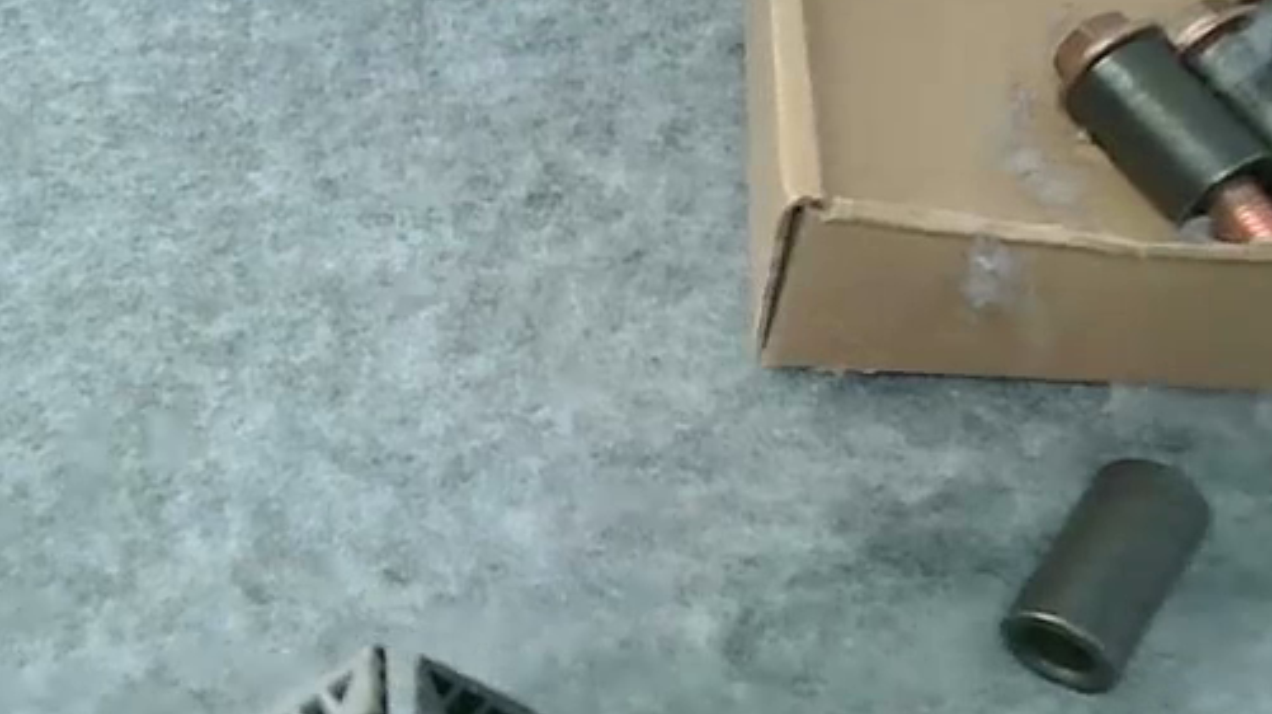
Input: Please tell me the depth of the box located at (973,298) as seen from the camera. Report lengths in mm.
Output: About 170 mm
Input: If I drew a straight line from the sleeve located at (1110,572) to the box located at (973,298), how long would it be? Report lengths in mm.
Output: About 44 mm
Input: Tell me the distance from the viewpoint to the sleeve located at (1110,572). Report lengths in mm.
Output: About 163 mm
